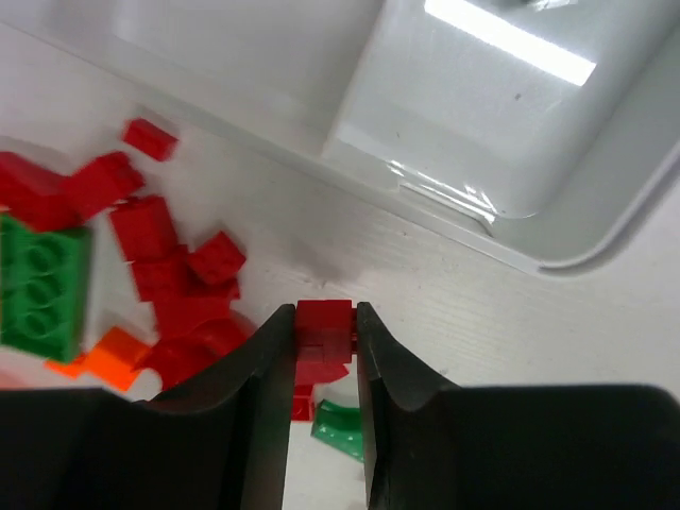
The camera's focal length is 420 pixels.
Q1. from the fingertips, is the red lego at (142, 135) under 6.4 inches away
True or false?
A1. True

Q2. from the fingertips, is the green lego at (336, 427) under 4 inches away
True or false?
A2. True

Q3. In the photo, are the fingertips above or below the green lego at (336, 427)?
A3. Above

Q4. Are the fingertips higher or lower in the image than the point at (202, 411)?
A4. Higher

